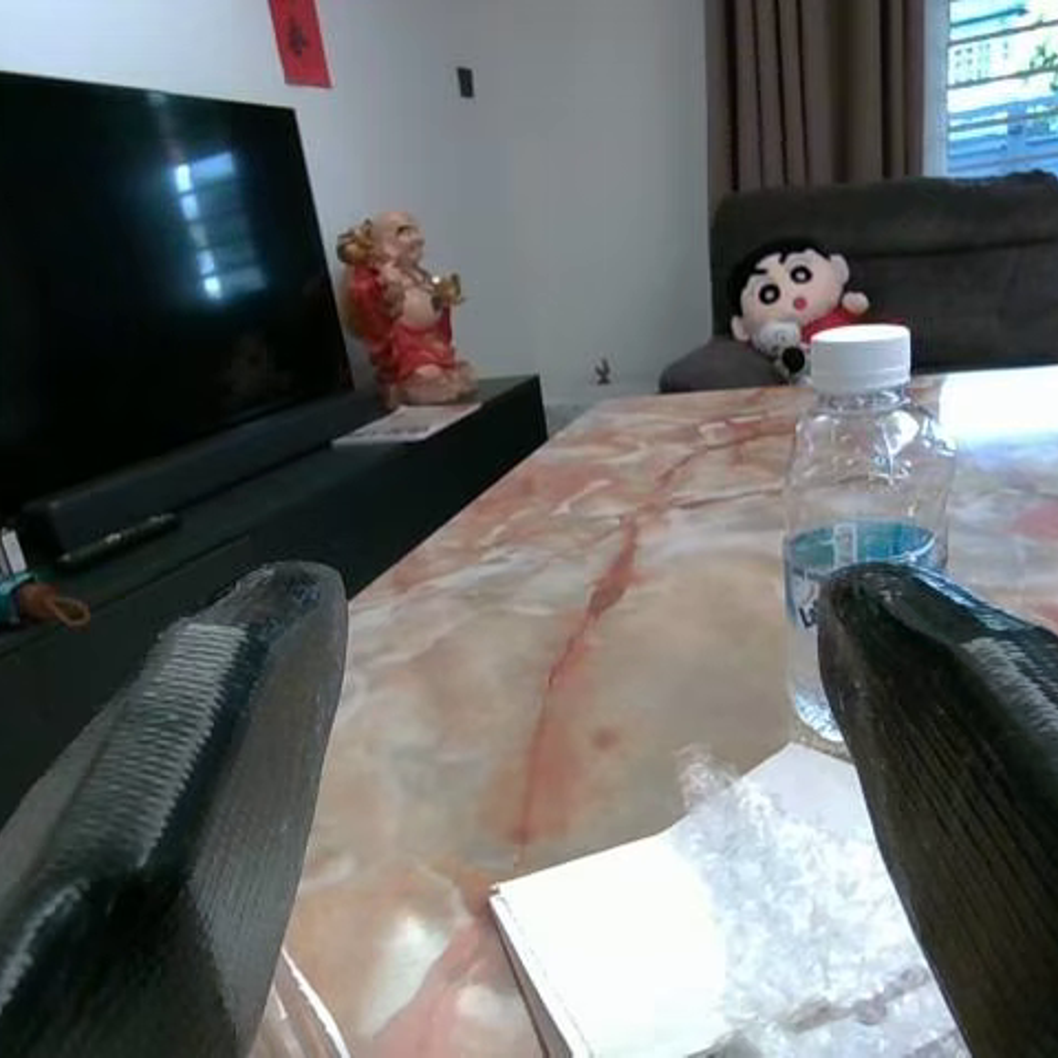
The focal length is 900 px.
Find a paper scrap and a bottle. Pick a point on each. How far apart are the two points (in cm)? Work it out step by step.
Paper scrap: at (624, 948), depth ≈ 21.1 cm
Bottle: at (867, 519), depth ≈ 27.2 cm
Difference across the image ≈ 13.0 cm
Depth difference = 27.2 - 21.1 = 6.1 cm
Distance = sqrt(difference across the image^2 + depth difference^2) = sqrt(13.0^2 + 6.1^2) = 14.4 cm
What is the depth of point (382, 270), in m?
1.81
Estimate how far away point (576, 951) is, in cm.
21.5
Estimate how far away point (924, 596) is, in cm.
8.4
